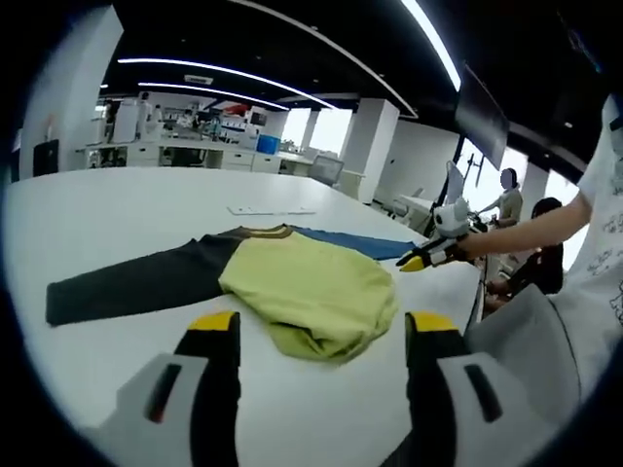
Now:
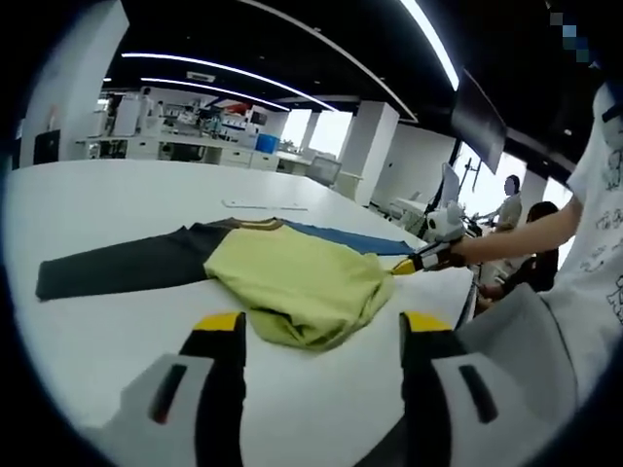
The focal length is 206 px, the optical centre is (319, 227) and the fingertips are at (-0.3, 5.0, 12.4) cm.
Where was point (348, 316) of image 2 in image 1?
[365, 327]
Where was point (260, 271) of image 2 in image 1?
[275, 284]
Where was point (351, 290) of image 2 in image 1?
[367, 299]
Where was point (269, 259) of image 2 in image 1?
[283, 269]
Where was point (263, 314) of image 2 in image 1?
[282, 328]
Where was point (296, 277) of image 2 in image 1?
[311, 288]
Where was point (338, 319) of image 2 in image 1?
[356, 331]
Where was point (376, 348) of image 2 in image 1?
[389, 356]
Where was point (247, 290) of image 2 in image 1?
[266, 305]
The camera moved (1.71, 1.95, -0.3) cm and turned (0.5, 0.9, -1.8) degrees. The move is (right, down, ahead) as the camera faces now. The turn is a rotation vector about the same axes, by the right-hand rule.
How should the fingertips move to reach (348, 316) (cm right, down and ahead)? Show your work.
Same point in image 1: (365, 327)
Lens distortion: too large to triangulate
Depth by eye ≈ 25.4 cm
Right of the camera ≈ 3.8 cm
Down from the camera ≈ 11.9 cm
Offset = (right, down, depth) − fingertips = (3.8, 11.9, 25.4) − (-0.3, 5.0, 12.4) = (4.1, 6.9, 13.0) cm
Between the fingers? no
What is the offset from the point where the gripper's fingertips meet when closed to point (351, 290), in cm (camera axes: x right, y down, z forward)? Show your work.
Same point in image 1: (367, 299)
Lens distortion: too large to triangulate
Depth by eye ≈ 32.7 cm
Right of the camera ≈ 5.3 cm
Down from the camera ≈ 10.4 cm
Offset = (right, down, depth) − fingertips = (5.3, 10.4, 32.7) − (-0.3, 5.0, 12.4) = (5.6, 5.4, 20.3) cm
Between the fingers? no
